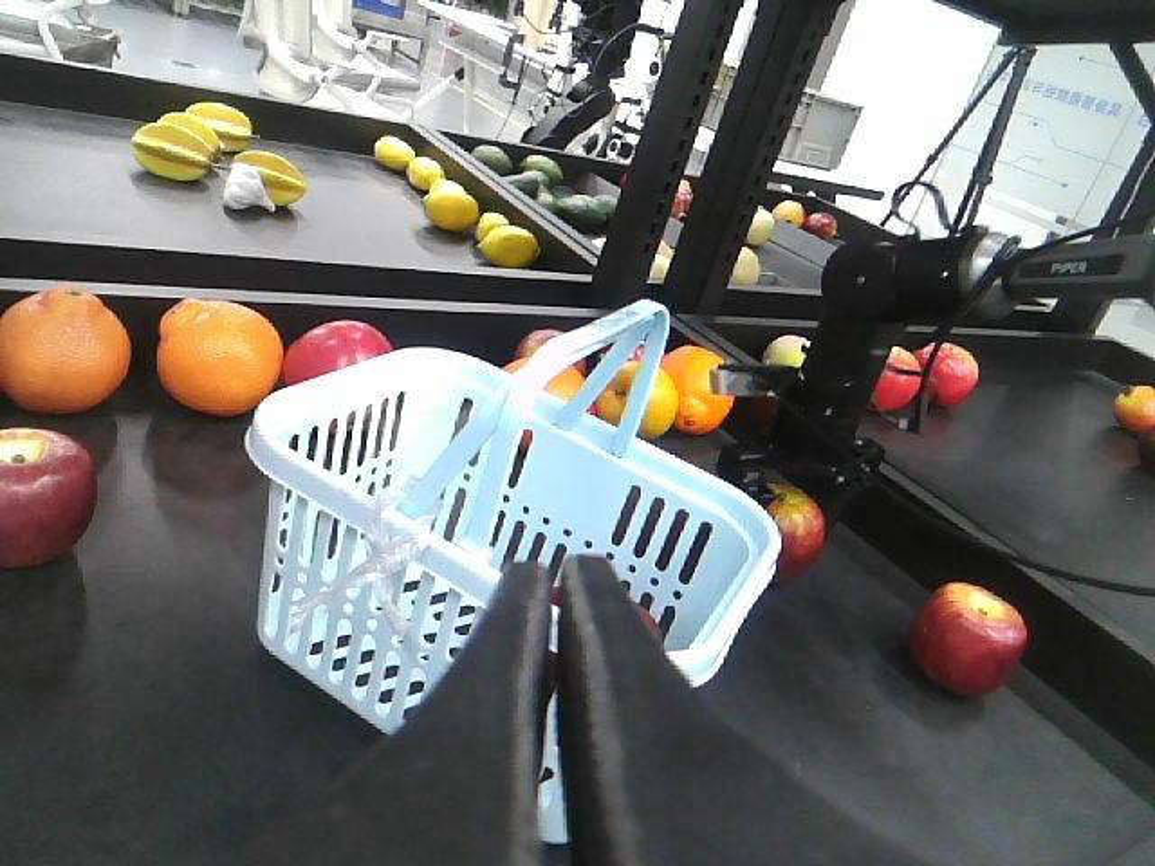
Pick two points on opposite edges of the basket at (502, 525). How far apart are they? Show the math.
Physical size: about 26.7 cm
Edge pixels: (261, 573), (721, 482)
Size in the image = sqrt((721 - 261)^2 + (573 - 482)^2) = 469 px
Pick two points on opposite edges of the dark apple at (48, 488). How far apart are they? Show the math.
Physical size: about 7.5 cm
Edge pixels: (48, 432), (48, 560)
Size in the image = 560 - 432 = 128 px
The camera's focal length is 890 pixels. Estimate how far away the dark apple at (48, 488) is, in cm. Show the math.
Distance from the camera = focal length * physical size / size in the image = 890 * 7.5 / 128 = 52.1 cm
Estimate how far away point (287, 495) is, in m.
0.458
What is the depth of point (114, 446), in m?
0.651
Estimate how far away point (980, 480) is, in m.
1.082
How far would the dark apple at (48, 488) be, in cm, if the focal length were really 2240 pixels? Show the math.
Distance from the camera = focal length * physical size / size in the image = 2240 * 7.5 / 128 = 131.2 cm
